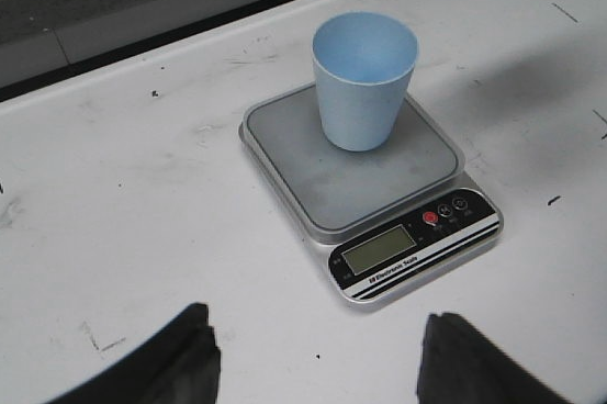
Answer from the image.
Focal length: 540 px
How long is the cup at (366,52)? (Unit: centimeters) It comes to about 10.0cm.
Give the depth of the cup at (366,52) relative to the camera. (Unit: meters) Roughly 0.414m from the viewpoint.
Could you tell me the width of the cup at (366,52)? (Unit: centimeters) I'd put it at 6.4cm.
